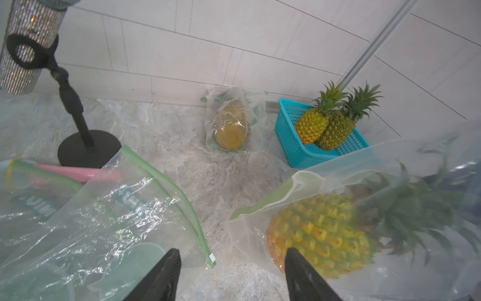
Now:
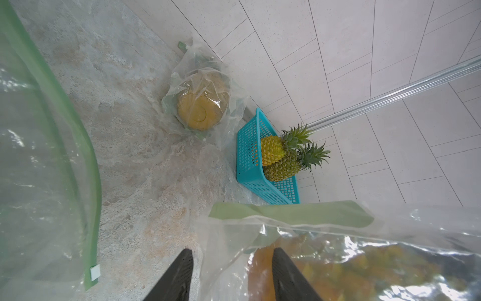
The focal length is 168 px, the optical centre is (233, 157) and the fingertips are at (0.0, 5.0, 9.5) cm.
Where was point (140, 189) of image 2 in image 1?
[218, 205]
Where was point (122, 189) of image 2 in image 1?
[208, 209]
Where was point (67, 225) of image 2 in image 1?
[190, 238]
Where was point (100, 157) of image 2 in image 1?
[189, 197]
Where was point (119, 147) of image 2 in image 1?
[196, 186]
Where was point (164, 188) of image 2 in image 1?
[232, 198]
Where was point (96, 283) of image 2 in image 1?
[215, 264]
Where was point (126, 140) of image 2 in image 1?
[198, 180]
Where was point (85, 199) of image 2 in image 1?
[192, 222]
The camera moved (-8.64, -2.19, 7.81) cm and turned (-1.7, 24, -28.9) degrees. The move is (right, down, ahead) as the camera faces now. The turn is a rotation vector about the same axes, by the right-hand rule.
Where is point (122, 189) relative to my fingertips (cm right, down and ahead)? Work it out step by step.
Match in image 1: (208, 209)
Lens distortion: small, but non-square pixels can throw off triangulation
Estimated depth ~ 24.8 cm
Right of the camera ~ -16.4 cm
Down from the camera ~ 4.4 cm
From the fingertips = (right, down, depth) - fingertips = (-16.4, 4.4, 24.8) - (0.0, 5.0, 9.5) = (-16.4, -0.6, 15.3) cm
Would closing now pinch that exact spot? no
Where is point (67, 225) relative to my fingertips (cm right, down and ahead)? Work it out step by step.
Match in image 1: (190, 238)
Lens distortion: small, but non-square pixels can throw off triangulation
Estimated depth ~ 19.1 cm
Right of the camera ~ -19.0 cm
Down from the camera ~ 7.2 cm
From the fingertips = (right, down, depth) - fingertips = (-19.0, 7.2, 19.1) - (0.0, 5.0, 9.5) = (-19.0, 2.2, 9.6) cm
Would closing now pinch that exact spot? no
